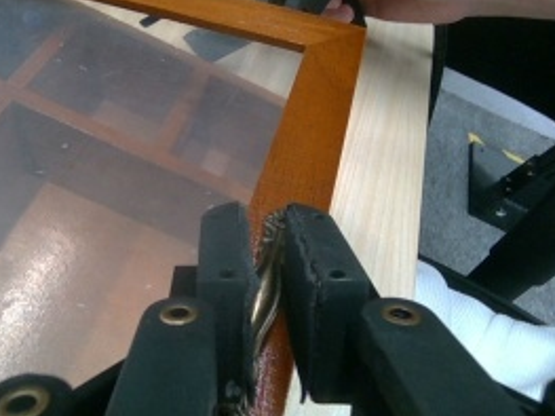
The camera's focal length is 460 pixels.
The distance between the camera and the spot at pixel (431, 197) comes out to 1.418 m.
The distance between the lens and the spot at pixel (553, 11) is 0.321 m.
Between the spot at pixel (446, 307) and the spot at pixel (539, 284), the one closer to the camera is the spot at pixel (446, 307).
The vector from the spot at pixel (366, 1) to the spot at pixel (545, 125) has a length of 1.729 m.
The camera is separated from the spot at pixel (545, 125) by 1.811 m.
Going straight from the spot at pixel (431, 197) to the spot at pixel (446, 307) covers 1.129 m.
From the spot at pixel (539, 284) to the spot at pixel (433, 55) it is 0.270 m.
